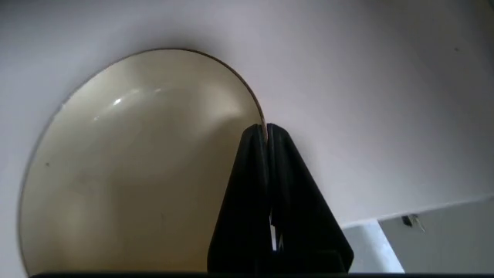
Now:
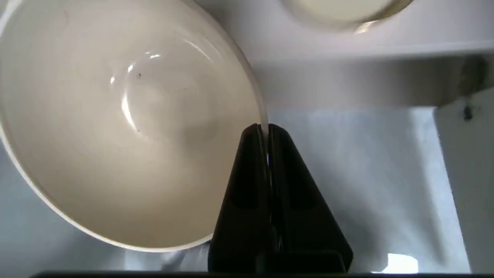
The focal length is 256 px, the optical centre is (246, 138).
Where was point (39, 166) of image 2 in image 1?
out of view
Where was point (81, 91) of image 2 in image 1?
out of view
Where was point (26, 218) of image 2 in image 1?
out of view
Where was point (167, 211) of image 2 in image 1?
out of view
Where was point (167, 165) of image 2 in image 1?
out of view
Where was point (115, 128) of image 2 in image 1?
out of view
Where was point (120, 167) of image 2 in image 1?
out of view
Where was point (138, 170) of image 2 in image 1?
out of view
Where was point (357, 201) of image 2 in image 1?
out of view
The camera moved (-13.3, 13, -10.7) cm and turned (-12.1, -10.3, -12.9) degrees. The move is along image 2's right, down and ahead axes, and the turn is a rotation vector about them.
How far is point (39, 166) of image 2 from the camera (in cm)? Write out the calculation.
In image 1: out of view, so can't triangulate
Depth by eye ≈ 15.2 cm
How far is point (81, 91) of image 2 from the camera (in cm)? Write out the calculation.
In image 1: out of view, so can't triangulate
Depth by eye ≈ 16.2 cm
